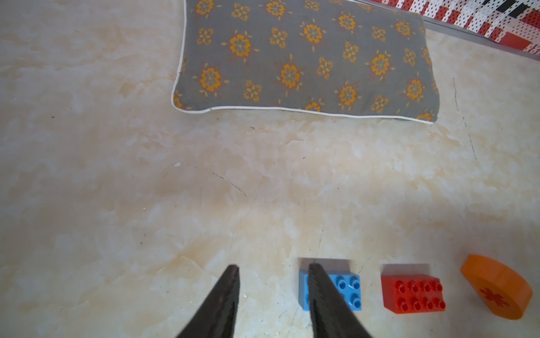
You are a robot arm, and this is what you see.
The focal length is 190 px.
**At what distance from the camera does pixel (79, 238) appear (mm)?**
roughly 187 millimeters

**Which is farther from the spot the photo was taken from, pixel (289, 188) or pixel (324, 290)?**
pixel (289, 188)

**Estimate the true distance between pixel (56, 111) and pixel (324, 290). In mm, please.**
roughly 315 millimeters

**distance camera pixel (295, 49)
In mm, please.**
roughly 219 millimeters

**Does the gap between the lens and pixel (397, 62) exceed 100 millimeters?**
yes

